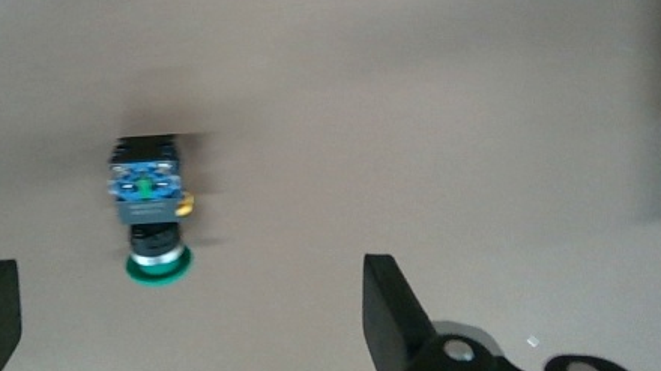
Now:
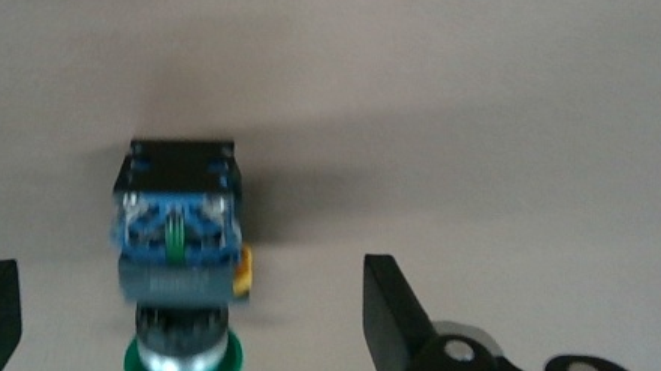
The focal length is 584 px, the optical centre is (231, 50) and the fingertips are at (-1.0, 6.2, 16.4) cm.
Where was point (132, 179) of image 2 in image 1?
[119, 157]
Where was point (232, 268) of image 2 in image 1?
[178, 200]
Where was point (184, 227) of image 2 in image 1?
[149, 179]
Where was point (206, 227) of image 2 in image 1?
[162, 178]
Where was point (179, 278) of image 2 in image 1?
[149, 207]
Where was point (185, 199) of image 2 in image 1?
[149, 164]
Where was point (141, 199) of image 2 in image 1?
[124, 166]
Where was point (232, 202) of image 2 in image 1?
[175, 164]
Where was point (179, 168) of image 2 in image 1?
[144, 149]
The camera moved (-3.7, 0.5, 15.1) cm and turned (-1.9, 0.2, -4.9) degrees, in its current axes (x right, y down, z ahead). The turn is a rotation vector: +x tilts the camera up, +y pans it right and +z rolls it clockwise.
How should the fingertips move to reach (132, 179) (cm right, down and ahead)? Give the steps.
Same point in image 1: (119, 157)
Lens distortion: small
Corrected for the turn = (119, 157) rotated by (1.9, -0.2, 4.9) degrees = (110, 127)
Disparity in y = 127 - 179 = -52 px
Pixels from centre = 127 - 50 = 77 px
Depth = (focal length * move down - pixels from centre * move ahead) / disparity = (584 * 0.5 - 77 * 15.1) / (-52) = (292 - 1162.7) / (-52) = -870.7 / (-52) = 16.7 cm
Right of the camera = (x - centre x) * depth / focal length = (132 - 231) * 16.7 / 584 = -2.8 cm
Down from the camera = (y - centre y) * depth / focal length = (179 - 50) * 16.7 / 584 = 3.7 cm
From the fingertips = (right, down, depth) - fingertips = (-2.8, 3.7, 16.7) - (-1.0, 6.2, 16.4) = (-1.8, -2.5, 0.3) cm
Between the fingers? no
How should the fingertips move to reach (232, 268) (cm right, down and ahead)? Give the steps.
Same point in image 1: (178, 200)
Lens distortion: small
Corrected for the turn = (178, 200) rotated by (1.9, -0.2, 4.9) degrees = (165, 174)
Disparity in y = 174 - 268 = -94 px
Pixels from centre = 174 - 50 = 124 px
Depth = (focal length * move down - pixels from centre * move ahead) / disparity = (584 * 0.5 - 124 * 15.1) / (-94) = (292 - 1872.4) / (-94) = -1580.4 / (-94) = 16.8 cm
Right of the camera = (x - centre x) * depth / focal length = (232 - 231) * 16.8 / 584 = 0.0 cm
Down from the camera = (y - centre y) * depth / focal length = (268 - 50) * 16.8 / 584 = 6.3 cm
From the fingertips = (right, down, depth) - fingertips = (0.0, 6.3, 16.8) - (-1.0, 6.2, 16.4) = (1.0, 0.1, 0.4) cm
Between the fingers? yes
